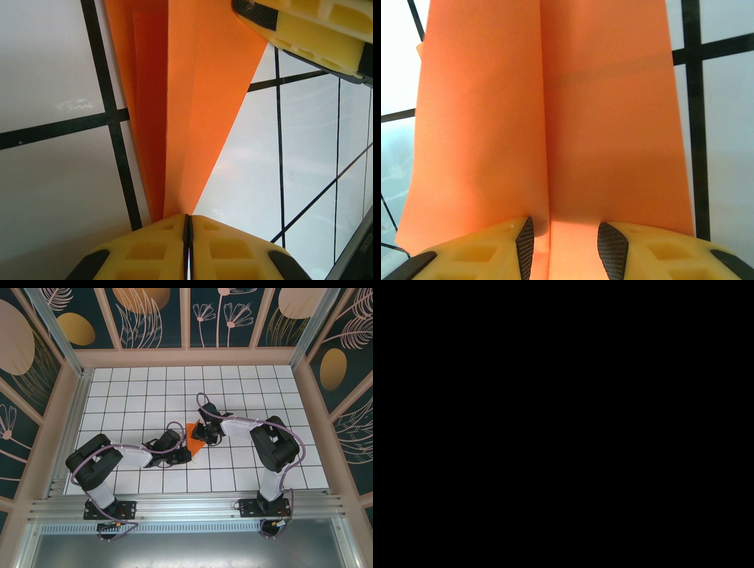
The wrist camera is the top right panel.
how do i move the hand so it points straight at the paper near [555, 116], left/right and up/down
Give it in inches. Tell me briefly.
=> Roughly 0.2 in left and 1.8 in up.
